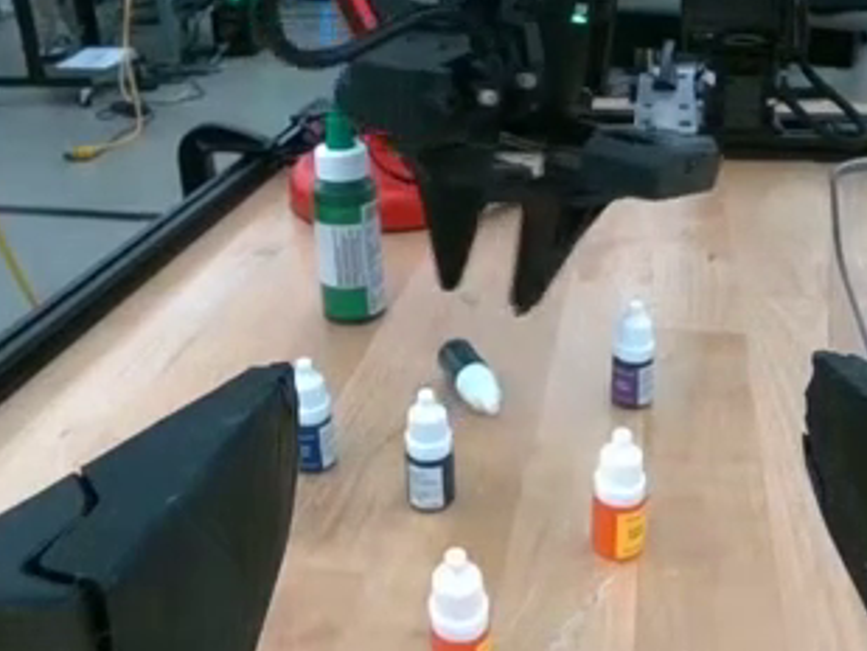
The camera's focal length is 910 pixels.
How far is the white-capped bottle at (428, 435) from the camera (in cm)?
34.1
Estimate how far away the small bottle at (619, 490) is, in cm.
32.4
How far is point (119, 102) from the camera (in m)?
3.809
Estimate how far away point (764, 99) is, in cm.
71.6
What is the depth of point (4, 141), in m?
3.582
